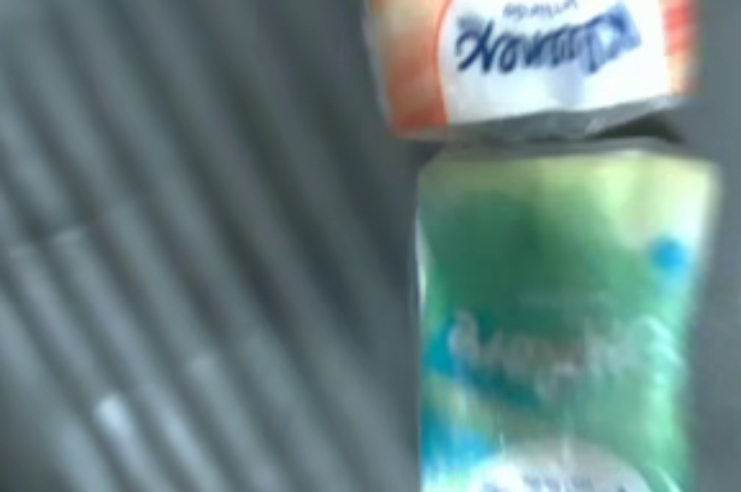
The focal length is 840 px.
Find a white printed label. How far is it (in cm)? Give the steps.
Location: (555, 21)
Endpoints: (440, 39), (662, 16)
Size in the image = √((662 − 440)² + (39 − 16)²) = 223 px
True size ≈ 3.5 cm
Depth = focal length × true size / size in the image = 840 × 3.5 / 223 = 13.2 cm
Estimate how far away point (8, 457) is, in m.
0.19
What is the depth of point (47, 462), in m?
0.20
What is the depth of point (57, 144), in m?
0.18
